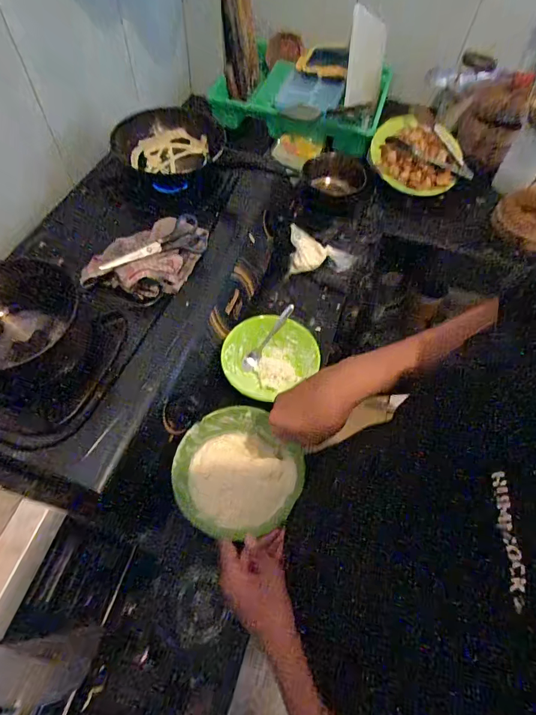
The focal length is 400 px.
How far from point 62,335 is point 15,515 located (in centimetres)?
29.3

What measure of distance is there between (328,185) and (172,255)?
496 millimetres

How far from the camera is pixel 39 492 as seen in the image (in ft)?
1.537

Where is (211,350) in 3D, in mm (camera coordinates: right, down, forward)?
(-88, -12, 623)

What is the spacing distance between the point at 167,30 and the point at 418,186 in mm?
734

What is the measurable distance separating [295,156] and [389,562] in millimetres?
1031

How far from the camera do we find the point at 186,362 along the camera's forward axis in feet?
1.952

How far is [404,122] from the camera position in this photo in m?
0.949

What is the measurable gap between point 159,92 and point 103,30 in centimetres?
19.4

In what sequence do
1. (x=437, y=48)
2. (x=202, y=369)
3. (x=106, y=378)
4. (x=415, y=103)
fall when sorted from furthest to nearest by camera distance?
(x=415, y=103)
(x=437, y=48)
(x=202, y=369)
(x=106, y=378)

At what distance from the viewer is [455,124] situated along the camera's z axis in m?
0.985

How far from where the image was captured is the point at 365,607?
14.98 inches

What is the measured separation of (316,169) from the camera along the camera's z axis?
35.60 inches

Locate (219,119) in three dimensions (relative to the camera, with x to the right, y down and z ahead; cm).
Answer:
(-13.8, -67.1, 111.9)

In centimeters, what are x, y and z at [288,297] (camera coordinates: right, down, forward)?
(3.9, -11.8, 77.4)

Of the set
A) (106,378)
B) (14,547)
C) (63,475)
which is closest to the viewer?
(14,547)

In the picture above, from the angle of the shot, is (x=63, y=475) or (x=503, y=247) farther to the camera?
(x=503, y=247)

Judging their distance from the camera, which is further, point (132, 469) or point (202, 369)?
point (202, 369)

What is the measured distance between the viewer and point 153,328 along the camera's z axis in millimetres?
588

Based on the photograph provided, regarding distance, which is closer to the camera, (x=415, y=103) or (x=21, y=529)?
(x=21, y=529)

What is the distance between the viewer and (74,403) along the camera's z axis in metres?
0.514

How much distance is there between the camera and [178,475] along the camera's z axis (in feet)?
1.720

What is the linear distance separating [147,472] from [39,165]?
70.3cm
